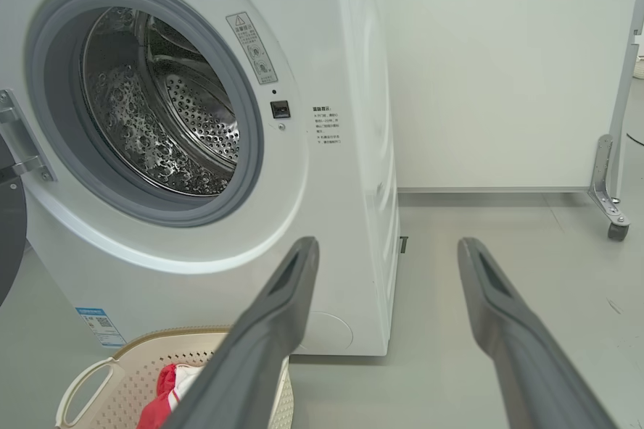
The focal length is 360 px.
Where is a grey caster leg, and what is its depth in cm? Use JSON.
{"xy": [597, 191], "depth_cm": 96.0}
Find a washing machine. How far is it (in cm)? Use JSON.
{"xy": [150, 101], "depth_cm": 74.2}
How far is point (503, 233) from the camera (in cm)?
94.8
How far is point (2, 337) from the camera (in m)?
0.794
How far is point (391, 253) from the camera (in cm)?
69.4
